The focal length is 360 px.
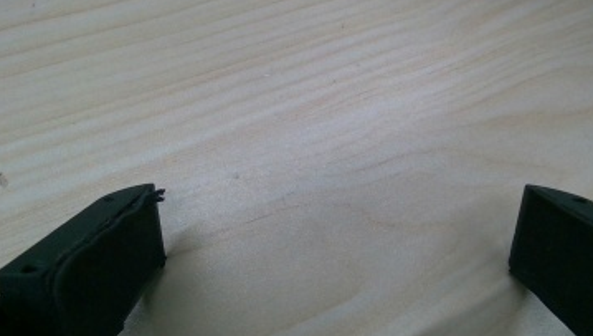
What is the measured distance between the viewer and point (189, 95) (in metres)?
0.124

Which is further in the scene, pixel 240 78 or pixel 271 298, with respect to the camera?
pixel 240 78

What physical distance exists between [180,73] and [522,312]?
0.418 feet

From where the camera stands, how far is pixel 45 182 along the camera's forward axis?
0.110 meters

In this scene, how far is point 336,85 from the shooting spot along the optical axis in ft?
0.407

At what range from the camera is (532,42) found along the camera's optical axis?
13.2 cm

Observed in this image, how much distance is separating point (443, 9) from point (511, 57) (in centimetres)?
3.2

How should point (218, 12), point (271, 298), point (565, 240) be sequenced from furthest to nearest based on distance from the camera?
point (218, 12) → point (271, 298) → point (565, 240)

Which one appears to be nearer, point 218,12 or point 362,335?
point 362,335

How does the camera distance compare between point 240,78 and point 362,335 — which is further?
point 240,78

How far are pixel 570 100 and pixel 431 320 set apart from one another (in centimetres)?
9.0

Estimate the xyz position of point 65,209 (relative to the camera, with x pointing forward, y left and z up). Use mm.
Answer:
(106, 68, -12)

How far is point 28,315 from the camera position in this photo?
5.5cm

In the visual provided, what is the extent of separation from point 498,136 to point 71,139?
0.137 metres

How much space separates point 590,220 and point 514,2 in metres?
0.113

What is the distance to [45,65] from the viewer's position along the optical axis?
132 millimetres

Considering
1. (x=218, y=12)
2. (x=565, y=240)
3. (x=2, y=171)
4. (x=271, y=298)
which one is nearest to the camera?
(x=565, y=240)

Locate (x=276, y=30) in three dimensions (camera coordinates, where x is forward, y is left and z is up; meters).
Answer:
(0.137, 0.007, 0.052)

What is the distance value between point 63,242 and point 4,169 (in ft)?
0.238

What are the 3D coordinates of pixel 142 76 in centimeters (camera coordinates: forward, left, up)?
(12.8, 5.4, 3.2)

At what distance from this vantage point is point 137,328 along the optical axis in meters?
0.089

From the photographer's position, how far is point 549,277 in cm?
7.3

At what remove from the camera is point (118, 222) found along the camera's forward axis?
7.0cm
